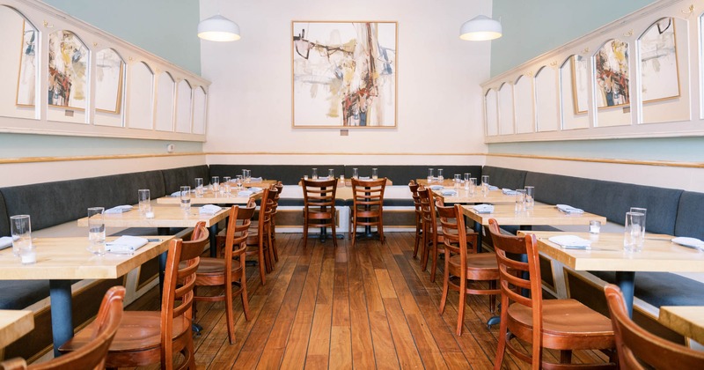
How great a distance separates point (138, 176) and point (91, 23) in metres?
1.73

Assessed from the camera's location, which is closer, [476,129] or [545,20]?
[545,20]

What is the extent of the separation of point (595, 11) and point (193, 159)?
5986 millimetres

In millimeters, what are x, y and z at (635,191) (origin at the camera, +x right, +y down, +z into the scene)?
(2470, 57, 3957)

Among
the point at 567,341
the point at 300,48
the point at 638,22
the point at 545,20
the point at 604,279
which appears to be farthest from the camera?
the point at 300,48

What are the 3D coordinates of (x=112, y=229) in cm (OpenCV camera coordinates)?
(-225, 42, 427)

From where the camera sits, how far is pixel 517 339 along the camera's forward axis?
3.12 metres

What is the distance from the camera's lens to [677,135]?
360 centimetres

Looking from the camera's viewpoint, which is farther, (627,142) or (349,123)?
(349,123)

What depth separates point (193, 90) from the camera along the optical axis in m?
7.33

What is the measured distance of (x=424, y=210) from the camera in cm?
457

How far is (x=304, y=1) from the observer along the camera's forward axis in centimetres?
777

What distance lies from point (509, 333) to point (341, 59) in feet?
19.8

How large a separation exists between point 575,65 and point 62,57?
5293 mm

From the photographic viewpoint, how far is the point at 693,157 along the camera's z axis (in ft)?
11.8

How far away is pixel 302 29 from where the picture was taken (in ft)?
25.5

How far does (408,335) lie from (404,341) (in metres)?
0.11

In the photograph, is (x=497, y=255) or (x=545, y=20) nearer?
(x=497, y=255)

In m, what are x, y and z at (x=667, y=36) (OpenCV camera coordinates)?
(2.55, -1.20, 3.68)

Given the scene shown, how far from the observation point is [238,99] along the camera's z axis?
795cm

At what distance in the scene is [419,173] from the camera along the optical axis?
26.4ft

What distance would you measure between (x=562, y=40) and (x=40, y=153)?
585cm

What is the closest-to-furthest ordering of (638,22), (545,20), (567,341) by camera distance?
1. (567,341)
2. (638,22)
3. (545,20)
